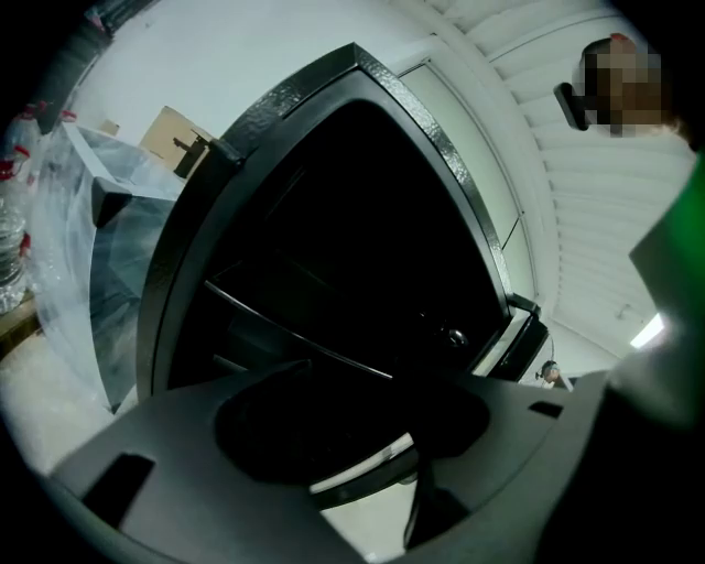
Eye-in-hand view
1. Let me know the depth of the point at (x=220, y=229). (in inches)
2.7 inches
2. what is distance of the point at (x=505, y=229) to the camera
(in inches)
50.0 inches
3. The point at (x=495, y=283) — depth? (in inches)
6.0 inches
